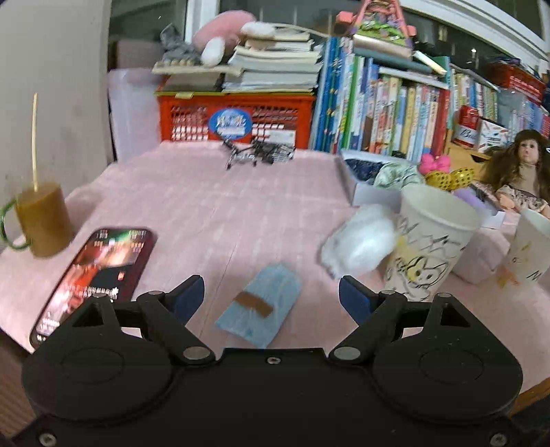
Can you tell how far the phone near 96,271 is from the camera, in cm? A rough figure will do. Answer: 19cm.
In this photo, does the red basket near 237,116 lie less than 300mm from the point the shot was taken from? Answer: No.
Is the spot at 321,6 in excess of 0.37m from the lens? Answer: Yes.
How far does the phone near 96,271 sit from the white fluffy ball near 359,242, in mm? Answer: 228mm.
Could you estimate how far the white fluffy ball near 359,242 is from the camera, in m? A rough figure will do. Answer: 0.19m.
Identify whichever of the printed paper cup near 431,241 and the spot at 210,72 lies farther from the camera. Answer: The spot at 210,72.
